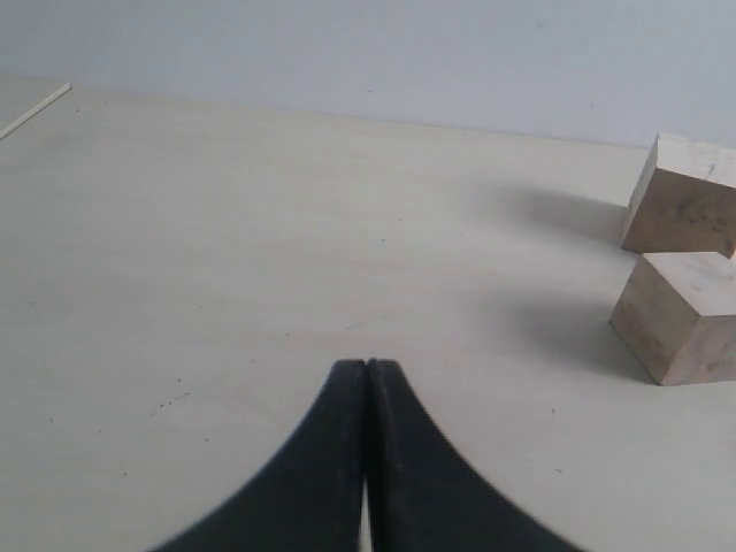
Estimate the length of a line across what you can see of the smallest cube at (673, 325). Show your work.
Real size ~ 8.0 cm
Edges: (673, 253), (673, 384)
Size in pixels = 384 - 253 = 131 px
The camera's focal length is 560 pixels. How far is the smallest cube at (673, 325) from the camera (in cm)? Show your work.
Depth = focal length * real size / size in pixels = 560 * 8.0 / 131 = 34.2 cm
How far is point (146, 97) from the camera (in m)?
0.673
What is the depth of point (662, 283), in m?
0.338
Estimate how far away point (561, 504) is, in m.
0.281
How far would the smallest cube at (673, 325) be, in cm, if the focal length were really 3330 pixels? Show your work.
Depth = focal length * real size / size in pixels = 3330 * 8.0 / 131 = 203.4 cm
